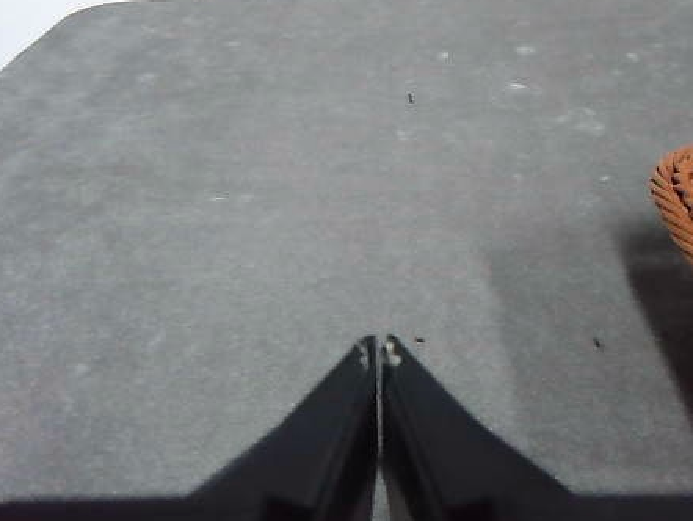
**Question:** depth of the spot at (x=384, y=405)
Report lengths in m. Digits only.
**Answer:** 0.112

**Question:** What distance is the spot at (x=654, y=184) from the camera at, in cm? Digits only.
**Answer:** 27.5

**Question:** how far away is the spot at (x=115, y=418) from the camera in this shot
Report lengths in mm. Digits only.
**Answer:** 285

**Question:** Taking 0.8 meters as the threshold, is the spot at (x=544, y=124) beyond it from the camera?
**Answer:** No

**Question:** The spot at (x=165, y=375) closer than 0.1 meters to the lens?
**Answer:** No

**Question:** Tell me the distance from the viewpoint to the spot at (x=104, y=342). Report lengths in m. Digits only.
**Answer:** 0.320

